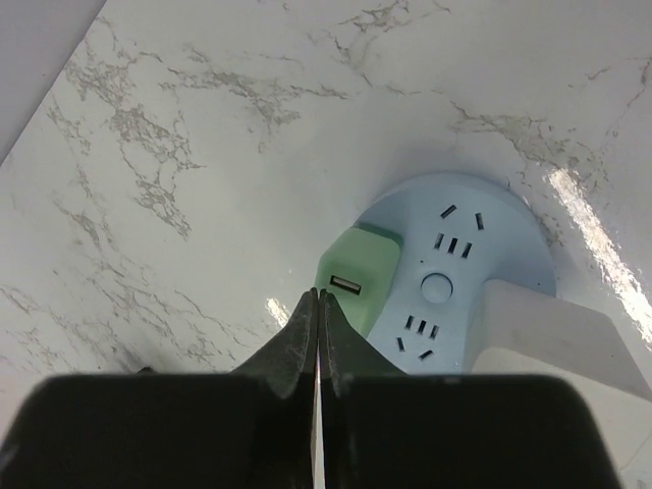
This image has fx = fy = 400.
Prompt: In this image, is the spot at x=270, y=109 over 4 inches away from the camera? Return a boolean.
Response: true

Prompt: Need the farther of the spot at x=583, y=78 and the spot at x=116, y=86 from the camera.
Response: the spot at x=116, y=86

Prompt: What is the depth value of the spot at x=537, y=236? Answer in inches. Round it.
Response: approximately 7 inches

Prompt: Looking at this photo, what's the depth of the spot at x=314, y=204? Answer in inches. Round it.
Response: approximately 9 inches

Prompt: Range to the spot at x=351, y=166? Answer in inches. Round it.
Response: approximately 8 inches

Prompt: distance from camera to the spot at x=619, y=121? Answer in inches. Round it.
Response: approximately 7 inches

